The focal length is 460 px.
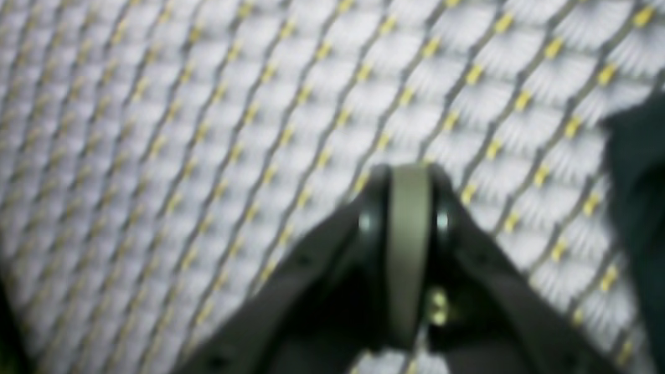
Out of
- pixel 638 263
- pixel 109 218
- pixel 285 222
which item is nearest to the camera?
pixel 638 263

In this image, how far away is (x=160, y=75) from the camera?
1.000 ft

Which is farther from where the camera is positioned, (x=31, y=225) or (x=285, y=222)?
(x=31, y=225)

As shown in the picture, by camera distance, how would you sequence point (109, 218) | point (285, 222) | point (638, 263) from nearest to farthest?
point (638, 263) → point (285, 222) → point (109, 218)

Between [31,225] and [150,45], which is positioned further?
[31,225]

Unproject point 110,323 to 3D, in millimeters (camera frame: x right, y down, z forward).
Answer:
(-157, 99, 345)

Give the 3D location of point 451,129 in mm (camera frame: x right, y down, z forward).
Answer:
(61, -29, 228)

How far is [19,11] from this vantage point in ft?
1.18

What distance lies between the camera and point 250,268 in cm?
28.7

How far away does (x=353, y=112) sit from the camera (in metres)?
0.25

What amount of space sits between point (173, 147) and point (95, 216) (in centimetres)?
8.7

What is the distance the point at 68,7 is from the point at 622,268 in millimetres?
371

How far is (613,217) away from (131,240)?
29.7 cm

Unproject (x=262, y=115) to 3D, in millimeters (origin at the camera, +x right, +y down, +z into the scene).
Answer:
(-39, -41, 274)

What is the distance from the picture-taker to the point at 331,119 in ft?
0.84

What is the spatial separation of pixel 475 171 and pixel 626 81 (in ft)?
0.26

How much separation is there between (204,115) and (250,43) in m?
0.05

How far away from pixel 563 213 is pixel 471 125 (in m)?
0.06

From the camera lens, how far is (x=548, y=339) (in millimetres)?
62

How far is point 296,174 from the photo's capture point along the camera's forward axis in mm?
267

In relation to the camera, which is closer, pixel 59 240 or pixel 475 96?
pixel 475 96

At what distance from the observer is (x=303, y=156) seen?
0.867ft

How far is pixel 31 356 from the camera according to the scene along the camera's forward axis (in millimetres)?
391
